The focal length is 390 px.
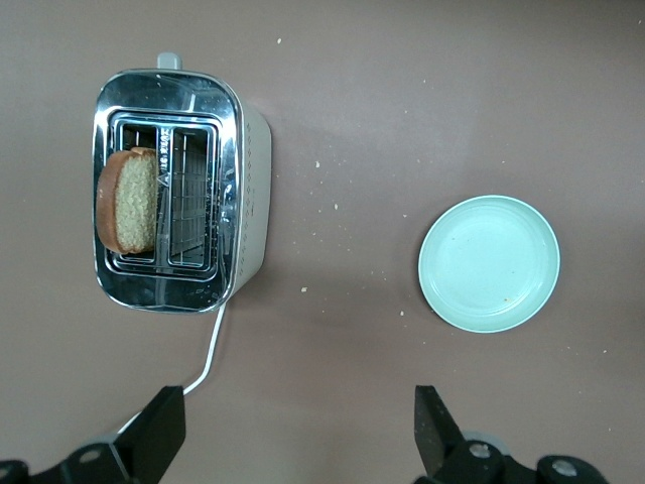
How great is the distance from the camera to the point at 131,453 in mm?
113

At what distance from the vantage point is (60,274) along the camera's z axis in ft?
1.96

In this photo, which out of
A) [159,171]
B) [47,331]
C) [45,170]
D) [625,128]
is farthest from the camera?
[47,331]

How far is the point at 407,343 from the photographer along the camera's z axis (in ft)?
1.94

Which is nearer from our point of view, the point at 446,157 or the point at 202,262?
the point at 202,262

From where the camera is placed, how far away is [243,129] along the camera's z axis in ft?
1.28

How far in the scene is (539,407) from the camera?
598 millimetres

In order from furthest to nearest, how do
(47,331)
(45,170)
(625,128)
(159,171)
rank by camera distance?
(47,331) > (45,170) > (625,128) > (159,171)

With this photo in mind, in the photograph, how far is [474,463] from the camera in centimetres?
9.9

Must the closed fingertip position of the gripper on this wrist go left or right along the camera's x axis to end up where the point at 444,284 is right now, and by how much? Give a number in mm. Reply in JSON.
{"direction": "right", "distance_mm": 184}

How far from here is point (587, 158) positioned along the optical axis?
0.54 m

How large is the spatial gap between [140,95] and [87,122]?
253 mm

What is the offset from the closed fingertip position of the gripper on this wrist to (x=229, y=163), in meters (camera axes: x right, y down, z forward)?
(-0.085, -0.143, 0.219)

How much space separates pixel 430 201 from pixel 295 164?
0.20 meters

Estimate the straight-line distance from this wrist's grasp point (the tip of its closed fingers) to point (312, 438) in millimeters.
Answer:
516

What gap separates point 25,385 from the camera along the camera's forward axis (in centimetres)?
62.5

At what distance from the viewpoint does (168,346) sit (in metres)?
0.61

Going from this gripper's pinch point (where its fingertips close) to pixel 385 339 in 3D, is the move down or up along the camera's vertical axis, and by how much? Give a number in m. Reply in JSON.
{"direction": "down", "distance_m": 0.078}

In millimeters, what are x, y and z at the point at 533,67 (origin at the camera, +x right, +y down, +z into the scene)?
(284, -245, 529)

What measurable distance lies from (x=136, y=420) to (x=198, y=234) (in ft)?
1.08

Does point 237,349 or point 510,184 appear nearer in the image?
point 510,184

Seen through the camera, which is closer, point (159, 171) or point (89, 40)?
point (159, 171)

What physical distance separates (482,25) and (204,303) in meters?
0.51

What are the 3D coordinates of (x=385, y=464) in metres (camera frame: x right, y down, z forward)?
(0.095, 0.349, 0.621)

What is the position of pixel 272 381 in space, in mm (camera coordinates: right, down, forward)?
(-83, 211, 607)

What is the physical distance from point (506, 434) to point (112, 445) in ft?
2.12

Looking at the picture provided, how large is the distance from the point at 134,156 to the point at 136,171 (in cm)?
1.4
